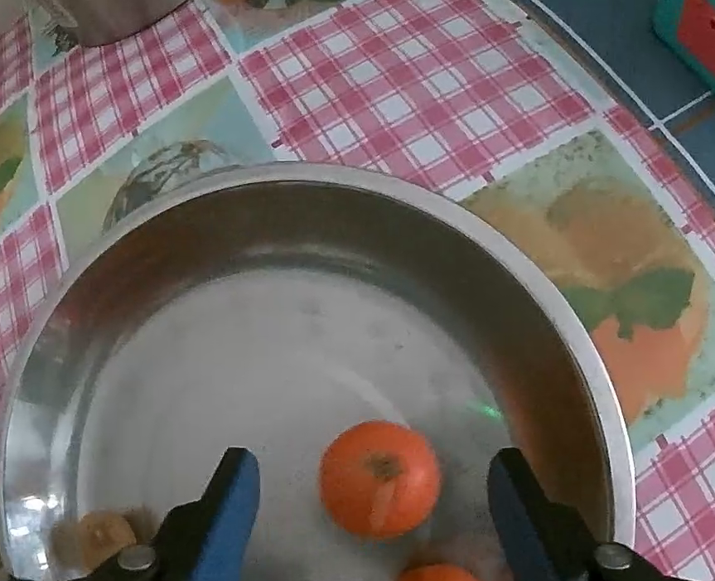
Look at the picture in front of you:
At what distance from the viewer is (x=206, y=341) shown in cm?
19.6

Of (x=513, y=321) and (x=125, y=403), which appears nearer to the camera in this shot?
(x=513, y=321)

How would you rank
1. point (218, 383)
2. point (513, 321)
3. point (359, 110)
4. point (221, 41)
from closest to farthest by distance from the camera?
point (513, 321)
point (218, 383)
point (359, 110)
point (221, 41)

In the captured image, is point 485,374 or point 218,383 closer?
point 485,374

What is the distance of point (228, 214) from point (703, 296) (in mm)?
185

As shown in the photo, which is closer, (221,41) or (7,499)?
(7,499)

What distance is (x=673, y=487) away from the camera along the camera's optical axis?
0.146m

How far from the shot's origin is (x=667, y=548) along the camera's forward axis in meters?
0.138

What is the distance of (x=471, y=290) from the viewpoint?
0.163m

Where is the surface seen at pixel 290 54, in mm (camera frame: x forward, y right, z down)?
(236, -34, -119)

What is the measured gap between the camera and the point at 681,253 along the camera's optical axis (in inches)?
6.72

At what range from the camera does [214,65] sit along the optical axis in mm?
244

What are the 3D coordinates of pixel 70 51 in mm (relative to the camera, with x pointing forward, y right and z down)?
(291, -203, -173)

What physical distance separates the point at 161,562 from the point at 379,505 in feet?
0.258

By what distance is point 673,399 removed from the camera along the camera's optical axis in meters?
0.156

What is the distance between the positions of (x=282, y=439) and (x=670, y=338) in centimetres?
15.0

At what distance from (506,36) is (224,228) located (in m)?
0.159

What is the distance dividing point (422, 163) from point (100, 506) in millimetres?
198

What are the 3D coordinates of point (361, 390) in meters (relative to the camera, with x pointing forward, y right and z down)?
(0.180, 0.001, 0.036)

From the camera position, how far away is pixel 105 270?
0.185 meters

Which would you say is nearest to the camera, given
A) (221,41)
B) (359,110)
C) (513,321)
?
(513,321)

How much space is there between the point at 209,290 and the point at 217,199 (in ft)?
0.128

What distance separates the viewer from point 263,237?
0.191 meters
